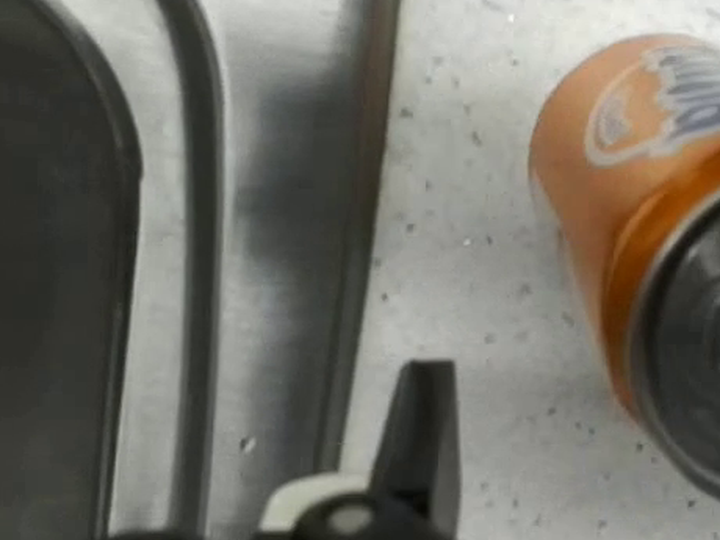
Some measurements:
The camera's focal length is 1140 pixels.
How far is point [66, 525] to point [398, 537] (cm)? 33.6 cm
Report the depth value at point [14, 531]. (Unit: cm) 42.8 cm
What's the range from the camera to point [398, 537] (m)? 0.112 m
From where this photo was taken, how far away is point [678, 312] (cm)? 14.8 cm
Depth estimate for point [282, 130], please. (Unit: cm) 24.3 cm
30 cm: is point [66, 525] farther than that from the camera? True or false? true
